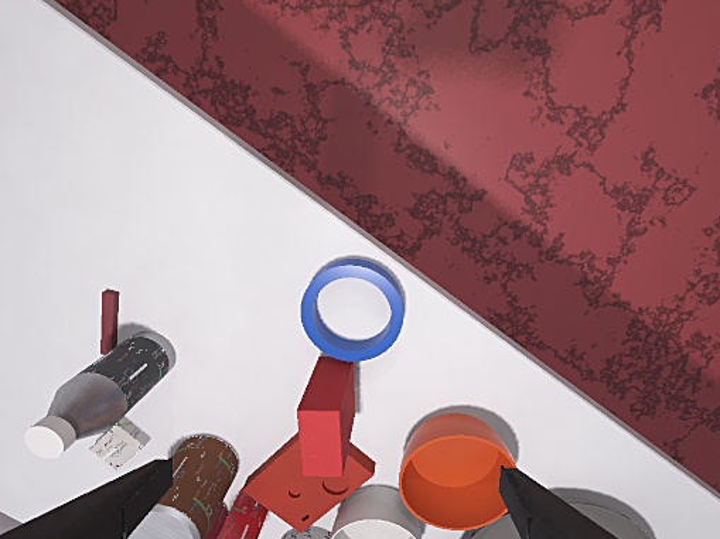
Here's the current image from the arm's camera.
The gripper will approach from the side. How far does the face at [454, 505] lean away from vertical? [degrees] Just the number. 12
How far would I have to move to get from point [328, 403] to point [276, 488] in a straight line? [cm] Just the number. 19.1
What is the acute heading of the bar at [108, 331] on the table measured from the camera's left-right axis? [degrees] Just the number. 76
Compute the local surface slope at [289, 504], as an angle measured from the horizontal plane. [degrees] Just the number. 2
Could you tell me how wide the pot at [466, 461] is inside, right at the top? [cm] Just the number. 11.7
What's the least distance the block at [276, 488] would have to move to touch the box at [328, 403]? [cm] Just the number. 0.7
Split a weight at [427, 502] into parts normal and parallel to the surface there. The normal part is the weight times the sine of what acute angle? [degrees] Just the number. 10
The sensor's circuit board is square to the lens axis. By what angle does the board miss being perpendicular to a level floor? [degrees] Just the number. 73
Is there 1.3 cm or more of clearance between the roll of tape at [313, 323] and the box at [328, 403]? no
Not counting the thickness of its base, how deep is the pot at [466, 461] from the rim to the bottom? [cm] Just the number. 4.9
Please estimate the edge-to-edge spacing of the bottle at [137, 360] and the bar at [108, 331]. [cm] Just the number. 1.1
